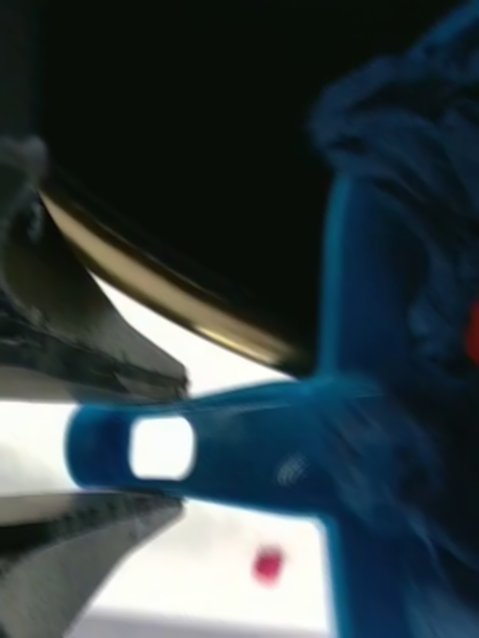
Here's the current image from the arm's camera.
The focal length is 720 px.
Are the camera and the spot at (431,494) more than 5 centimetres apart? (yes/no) yes
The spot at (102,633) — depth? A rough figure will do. 92 centimetres
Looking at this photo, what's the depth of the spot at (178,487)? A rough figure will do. 12 centimetres
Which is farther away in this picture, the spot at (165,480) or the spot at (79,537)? the spot at (165,480)
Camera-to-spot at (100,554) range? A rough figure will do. 9 centimetres
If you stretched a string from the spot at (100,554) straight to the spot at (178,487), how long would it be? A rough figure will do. 3 centimetres
